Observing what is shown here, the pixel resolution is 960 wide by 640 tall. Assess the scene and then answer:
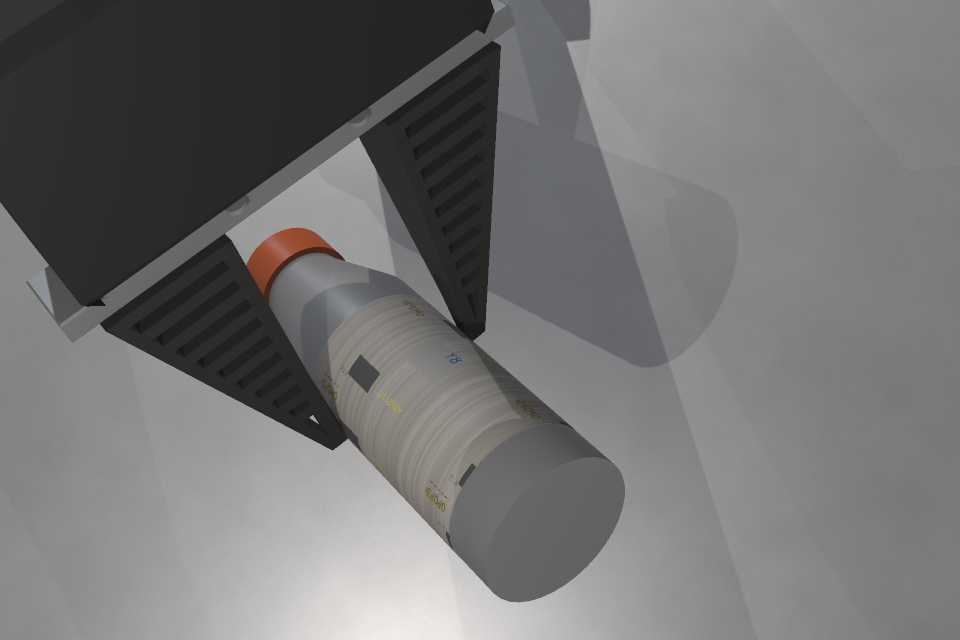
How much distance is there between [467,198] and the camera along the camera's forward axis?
338mm

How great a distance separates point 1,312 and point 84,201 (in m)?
0.351

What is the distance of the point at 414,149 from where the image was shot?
0.321 m

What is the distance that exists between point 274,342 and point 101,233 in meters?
0.062

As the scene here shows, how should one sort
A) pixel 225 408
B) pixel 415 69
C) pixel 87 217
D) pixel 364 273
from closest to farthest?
1. pixel 87 217
2. pixel 415 69
3. pixel 364 273
4. pixel 225 408

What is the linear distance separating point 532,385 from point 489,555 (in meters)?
0.273

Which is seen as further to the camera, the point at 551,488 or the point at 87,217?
the point at 551,488

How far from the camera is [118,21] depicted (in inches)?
9.98

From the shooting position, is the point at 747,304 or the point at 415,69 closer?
the point at 415,69

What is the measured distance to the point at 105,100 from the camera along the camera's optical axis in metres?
0.260

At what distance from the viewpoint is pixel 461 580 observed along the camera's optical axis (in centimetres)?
57.4

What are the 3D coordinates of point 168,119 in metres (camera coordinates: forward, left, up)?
(0.270, 0.063, 0.040)

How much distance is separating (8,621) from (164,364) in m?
0.127

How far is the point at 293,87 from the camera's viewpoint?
284 millimetres

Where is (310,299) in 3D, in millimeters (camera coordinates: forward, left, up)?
(376, 47, 6)

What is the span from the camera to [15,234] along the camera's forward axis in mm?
598

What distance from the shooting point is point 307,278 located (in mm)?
386
